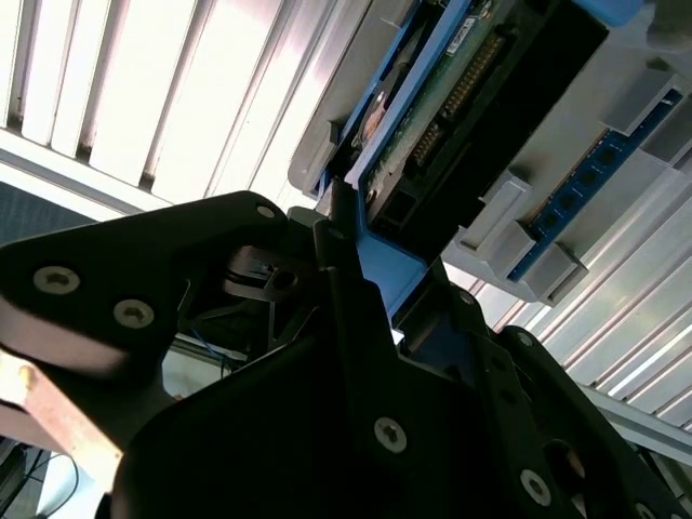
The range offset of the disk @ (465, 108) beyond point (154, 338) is 0.04 m.
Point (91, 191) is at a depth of 0.28 m.
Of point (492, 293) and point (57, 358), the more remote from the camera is point (492, 293).
